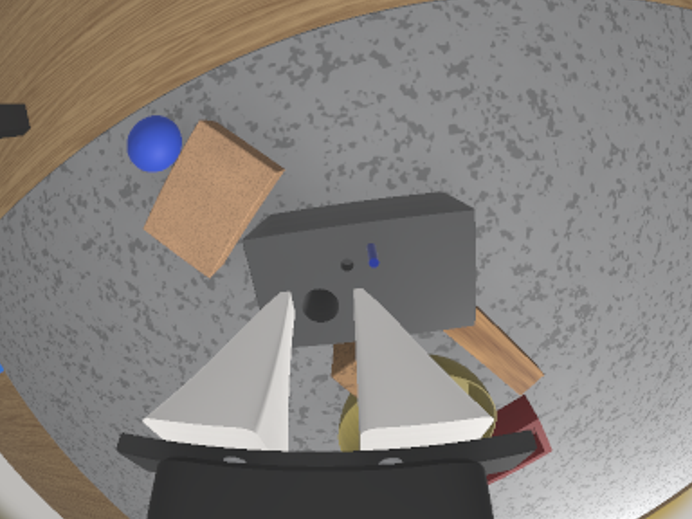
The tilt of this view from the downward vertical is 19°.
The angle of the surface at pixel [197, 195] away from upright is 90°.
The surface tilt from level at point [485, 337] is 1°.
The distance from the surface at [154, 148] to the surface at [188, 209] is 47 millimeters.
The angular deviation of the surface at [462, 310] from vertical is 90°.
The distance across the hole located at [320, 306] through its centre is 21 millimeters.
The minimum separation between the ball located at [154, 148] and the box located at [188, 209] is 5 millimeters.
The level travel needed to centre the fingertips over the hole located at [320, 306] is 32 millimeters.
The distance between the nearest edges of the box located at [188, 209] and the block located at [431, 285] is 9 millimeters.
